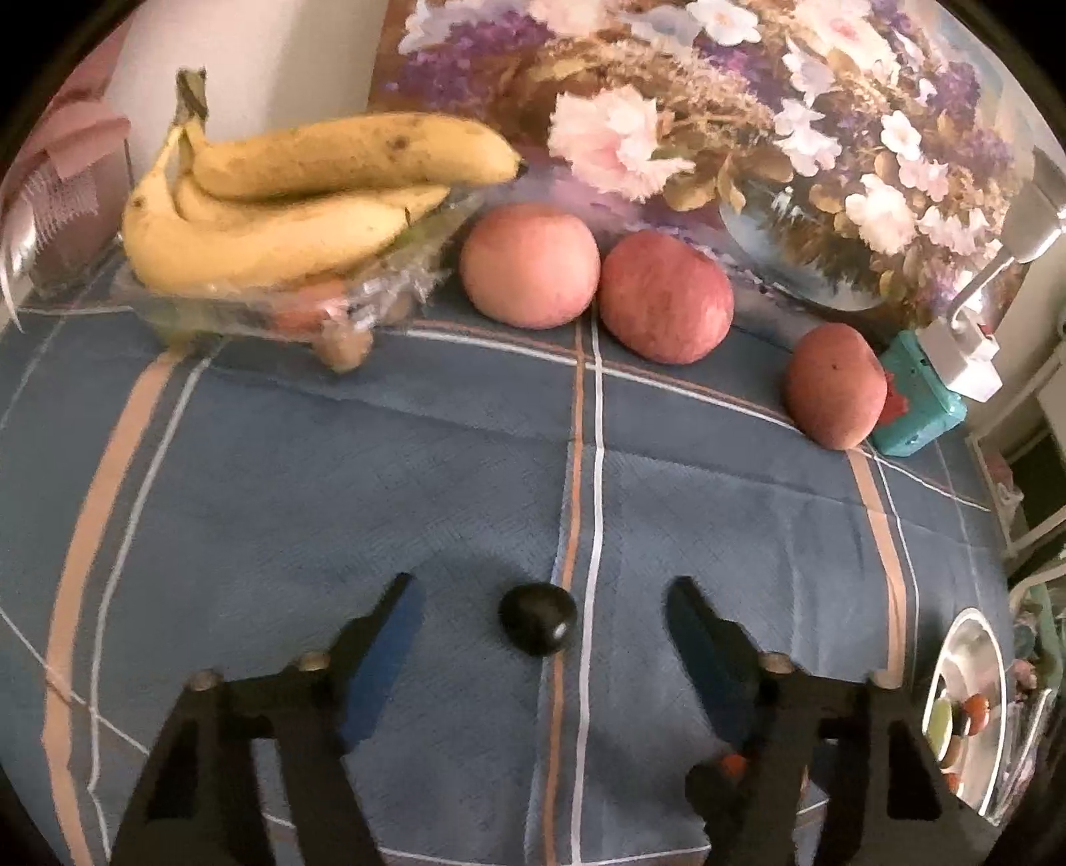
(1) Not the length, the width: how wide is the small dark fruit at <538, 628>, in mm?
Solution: roughly 25mm
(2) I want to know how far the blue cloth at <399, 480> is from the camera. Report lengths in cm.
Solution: roughly 15.0cm
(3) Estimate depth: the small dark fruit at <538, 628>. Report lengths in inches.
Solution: roughly 4.8in
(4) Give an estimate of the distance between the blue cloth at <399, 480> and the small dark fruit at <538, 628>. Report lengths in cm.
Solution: roughly 7.5cm
